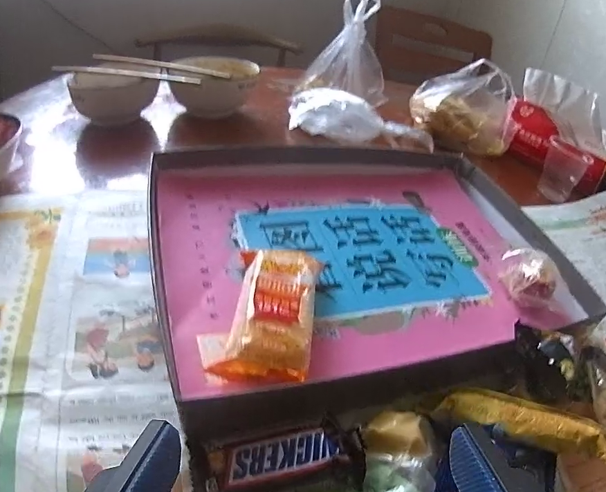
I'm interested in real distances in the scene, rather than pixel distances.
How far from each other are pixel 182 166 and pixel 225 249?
3.80 inches

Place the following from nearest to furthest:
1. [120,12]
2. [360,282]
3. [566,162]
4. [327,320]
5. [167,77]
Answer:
[327,320], [360,282], [167,77], [566,162], [120,12]

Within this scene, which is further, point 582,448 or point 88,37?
point 88,37

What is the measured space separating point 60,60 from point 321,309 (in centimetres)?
128.2

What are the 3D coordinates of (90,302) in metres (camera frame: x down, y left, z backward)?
(0.031, 0.133, -0.243)

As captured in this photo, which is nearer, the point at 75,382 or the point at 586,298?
the point at 75,382

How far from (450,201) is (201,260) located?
24.0cm

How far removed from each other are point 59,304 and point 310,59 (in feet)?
4.280

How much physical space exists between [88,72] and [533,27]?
1.209m

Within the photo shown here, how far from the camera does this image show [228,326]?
0.233 meters

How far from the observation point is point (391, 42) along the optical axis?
3.862 feet

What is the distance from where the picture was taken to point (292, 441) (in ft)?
0.554

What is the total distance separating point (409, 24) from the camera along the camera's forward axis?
1166mm

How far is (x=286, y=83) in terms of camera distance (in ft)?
2.209

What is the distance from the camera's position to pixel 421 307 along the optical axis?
269 millimetres

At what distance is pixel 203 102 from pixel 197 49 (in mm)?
882

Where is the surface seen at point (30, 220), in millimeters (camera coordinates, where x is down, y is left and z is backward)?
(-29, 221, -297)

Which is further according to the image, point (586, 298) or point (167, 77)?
point (167, 77)

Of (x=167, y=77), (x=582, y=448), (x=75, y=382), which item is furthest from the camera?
(x=167, y=77)

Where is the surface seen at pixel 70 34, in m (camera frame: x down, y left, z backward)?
(-0.668, 0.696, -1.044)

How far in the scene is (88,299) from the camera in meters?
0.244

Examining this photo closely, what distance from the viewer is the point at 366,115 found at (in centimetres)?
44.7

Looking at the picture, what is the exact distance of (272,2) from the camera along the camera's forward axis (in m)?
1.197
